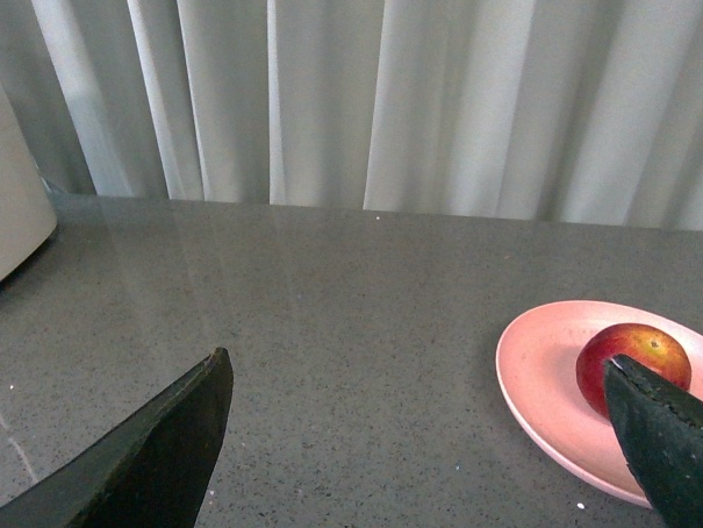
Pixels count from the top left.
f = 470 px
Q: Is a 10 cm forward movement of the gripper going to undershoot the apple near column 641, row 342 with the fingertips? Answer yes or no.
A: yes
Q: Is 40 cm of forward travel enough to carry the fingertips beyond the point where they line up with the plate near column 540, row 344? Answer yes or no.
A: yes
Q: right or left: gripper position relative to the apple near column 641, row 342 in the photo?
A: left
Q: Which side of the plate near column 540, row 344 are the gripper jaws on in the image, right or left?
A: left
